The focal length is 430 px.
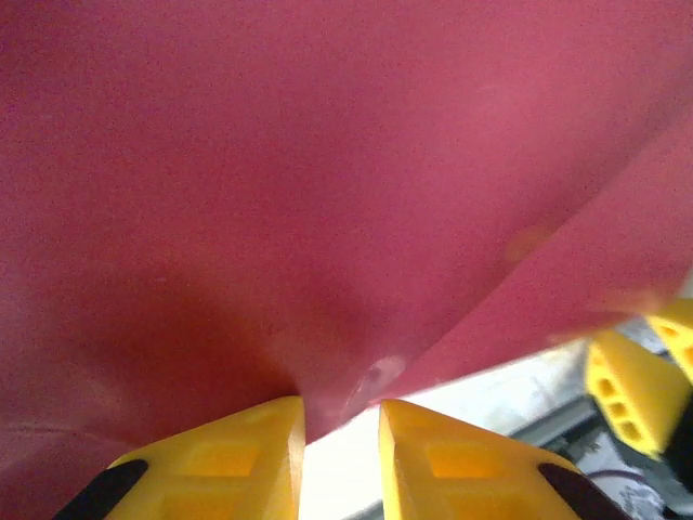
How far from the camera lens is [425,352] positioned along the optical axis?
13.9 centimetres

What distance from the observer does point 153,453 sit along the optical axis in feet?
0.22

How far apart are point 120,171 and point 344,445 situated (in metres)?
0.11

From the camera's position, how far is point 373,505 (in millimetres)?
187

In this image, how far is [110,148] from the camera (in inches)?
2.81

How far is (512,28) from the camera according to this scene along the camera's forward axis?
0.09m

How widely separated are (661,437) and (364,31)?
24.2cm

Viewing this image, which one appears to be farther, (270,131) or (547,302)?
(547,302)

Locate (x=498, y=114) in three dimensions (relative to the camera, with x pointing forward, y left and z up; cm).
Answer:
(10.2, -3.9, 3.6)

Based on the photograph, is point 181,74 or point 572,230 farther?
point 572,230

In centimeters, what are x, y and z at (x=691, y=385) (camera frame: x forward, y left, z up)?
(23.0, -19.2, -6.6)

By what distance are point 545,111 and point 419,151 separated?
0.04m

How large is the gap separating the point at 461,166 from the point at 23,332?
3.87 inches

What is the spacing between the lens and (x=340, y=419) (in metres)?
0.13

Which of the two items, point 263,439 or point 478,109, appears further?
point 478,109

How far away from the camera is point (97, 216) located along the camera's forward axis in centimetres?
7.4

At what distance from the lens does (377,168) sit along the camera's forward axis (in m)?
0.10
